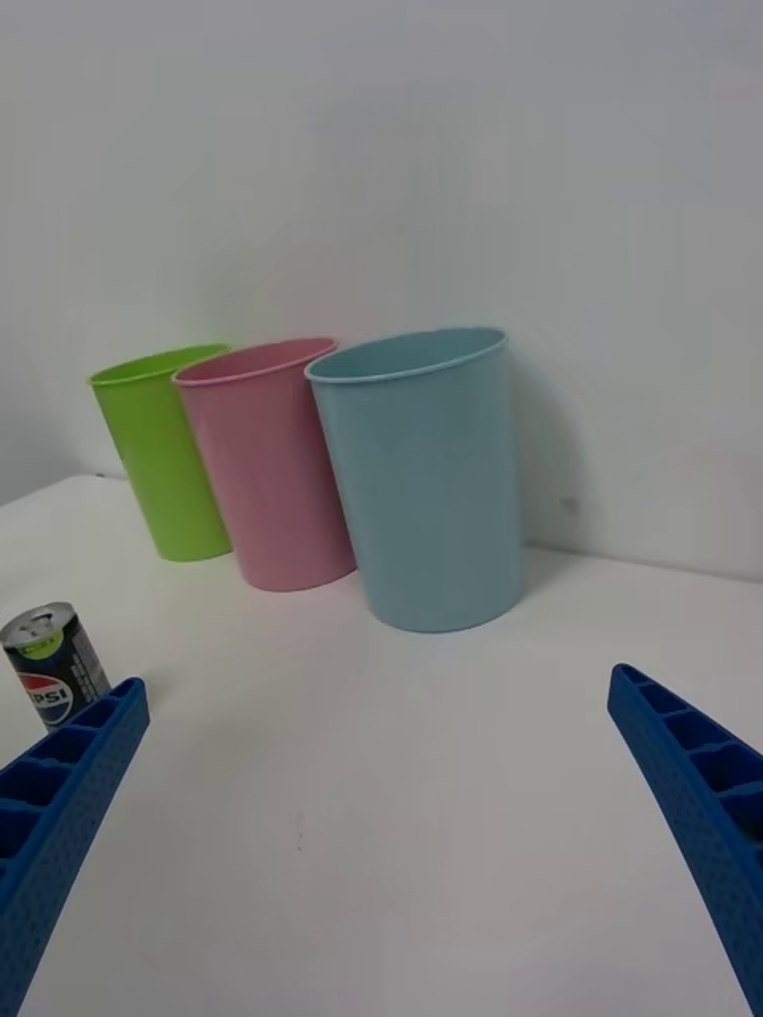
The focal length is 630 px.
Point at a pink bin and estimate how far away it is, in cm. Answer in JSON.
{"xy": [271, 461], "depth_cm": 56.9}
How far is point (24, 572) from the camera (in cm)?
80.1
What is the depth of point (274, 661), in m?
0.531
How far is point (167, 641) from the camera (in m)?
0.592
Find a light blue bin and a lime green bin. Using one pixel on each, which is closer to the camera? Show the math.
Light blue bin: pixel (425, 477), depth ≈ 46.0 cm
Lime green bin: pixel (162, 447), depth ≈ 67.7 cm
Compare the depths: 46.0 < 67.7
Closer to the camera: light blue bin
